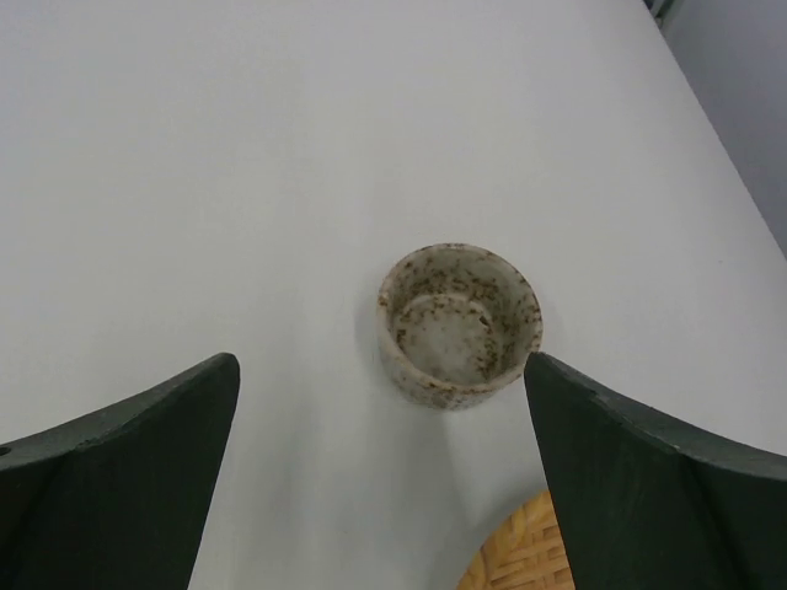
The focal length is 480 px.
(1) What is the fingertip distance to the speckled cup at pixel (458, 326)? Answer in centimeters.
Solution: 10
